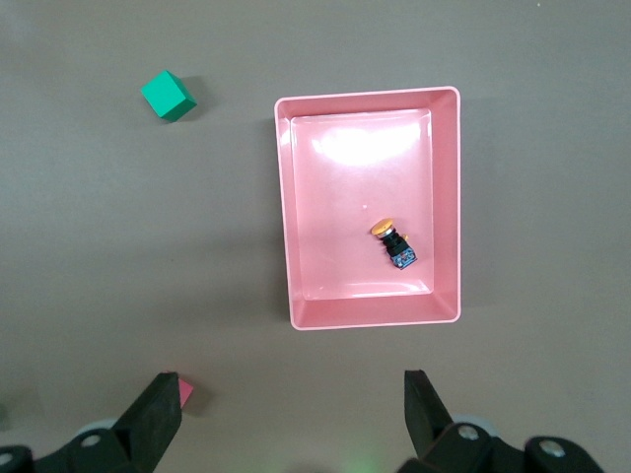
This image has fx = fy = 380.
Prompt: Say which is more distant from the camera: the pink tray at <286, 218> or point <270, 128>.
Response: Point <270, 128>.

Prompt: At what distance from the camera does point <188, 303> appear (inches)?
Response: About 25.5 in.

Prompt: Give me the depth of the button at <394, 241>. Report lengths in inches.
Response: About 23.4 in.

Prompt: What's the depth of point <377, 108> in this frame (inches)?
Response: About 22.3 in.

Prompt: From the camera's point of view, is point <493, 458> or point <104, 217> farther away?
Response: Point <104, 217>.

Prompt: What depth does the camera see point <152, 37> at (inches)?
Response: About 22.9 in.

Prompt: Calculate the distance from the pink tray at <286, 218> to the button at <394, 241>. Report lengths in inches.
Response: About 7.1 in.

